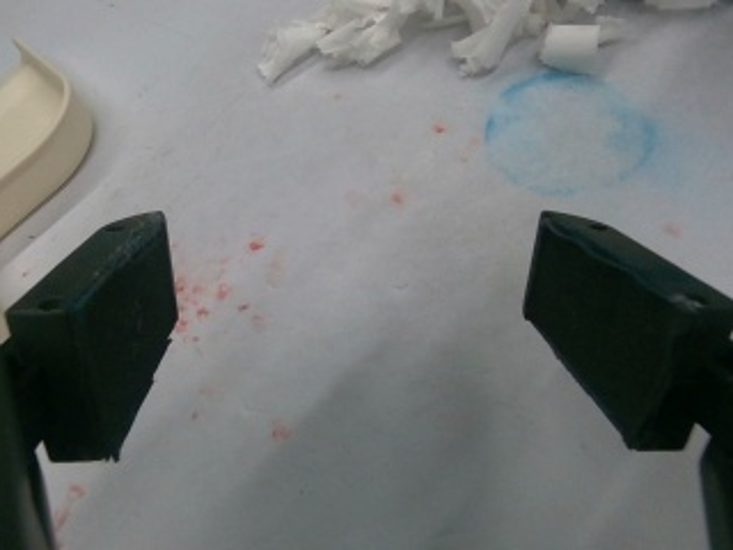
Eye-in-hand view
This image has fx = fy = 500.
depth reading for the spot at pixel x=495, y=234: 14 cm
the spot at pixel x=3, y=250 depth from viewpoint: 17 cm
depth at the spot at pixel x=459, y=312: 13 cm
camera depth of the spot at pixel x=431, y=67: 18 cm
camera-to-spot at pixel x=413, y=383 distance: 12 cm
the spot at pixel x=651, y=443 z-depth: 8 cm
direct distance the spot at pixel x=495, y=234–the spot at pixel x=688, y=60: 8 cm
